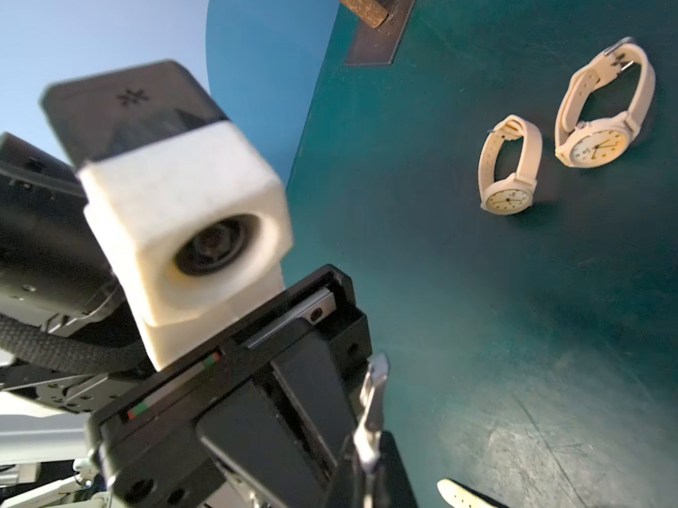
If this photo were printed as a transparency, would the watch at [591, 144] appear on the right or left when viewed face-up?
right
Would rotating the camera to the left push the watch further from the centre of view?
yes
